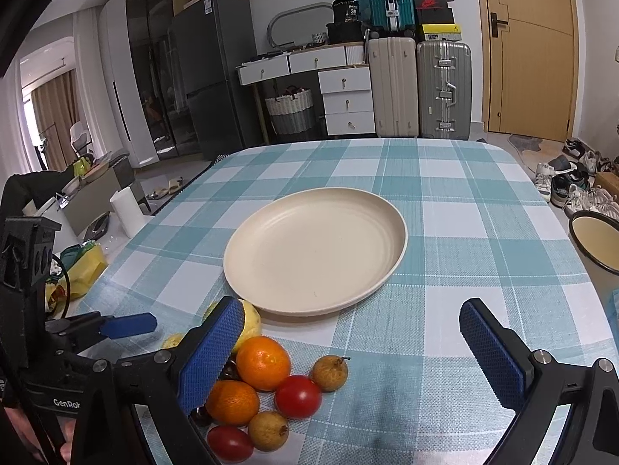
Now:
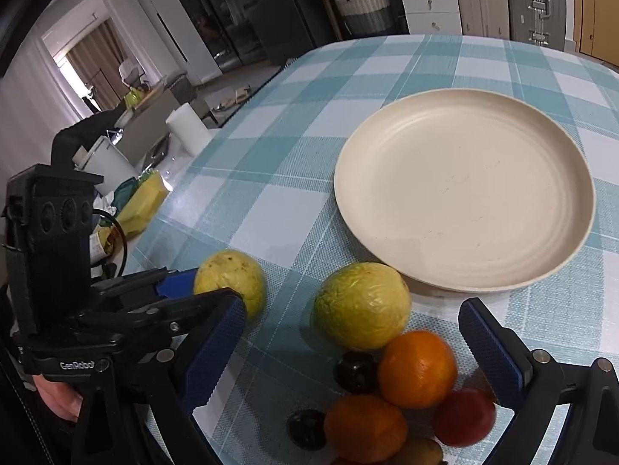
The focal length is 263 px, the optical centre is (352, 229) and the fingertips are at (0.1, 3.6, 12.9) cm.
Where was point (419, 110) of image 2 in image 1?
[290, 207]
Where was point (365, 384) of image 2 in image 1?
[232, 373]
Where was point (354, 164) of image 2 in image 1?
[239, 246]
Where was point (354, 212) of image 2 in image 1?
[237, 278]
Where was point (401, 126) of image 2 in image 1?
[276, 219]
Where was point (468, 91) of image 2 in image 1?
[327, 189]
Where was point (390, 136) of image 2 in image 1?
[268, 227]
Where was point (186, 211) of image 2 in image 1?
[123, 278]
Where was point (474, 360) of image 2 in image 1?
[311, 365]
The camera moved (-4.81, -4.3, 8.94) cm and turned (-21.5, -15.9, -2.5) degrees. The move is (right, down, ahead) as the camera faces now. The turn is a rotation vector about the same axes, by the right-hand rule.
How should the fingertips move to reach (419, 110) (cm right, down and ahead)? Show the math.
In image 1: (290, 207)
Lens distortion: too large to triangulate
Depth ≈ 23.0 cm
Right of the camera ≈ 6.5 cm
Down from the camera ≈ -11.5 cm
Offset = (right, down, depth) - fingertips = (6.5, -11.5, 23.0) - (0.1, 3.6, 12.9) = (6.4, -15.1, 10.1) cm
Would the fingertips close on that exact spot? no
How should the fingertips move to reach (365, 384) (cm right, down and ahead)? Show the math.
In image 1: (232, 373)
Lens distortion: too large to triangulate
Depth ≈ 11.4 cm
Right of the camera ≈ 0.7 cm
Down from the camera ≈ 7.7 cm
Offset = (right, down, depth) - fingertips = (0.7, 7.7, 11.4) - (0.1, 3.6, 12.9) = (0.6, 4.1, -1.5) cm
Would the fingertips close on that exact spot? no
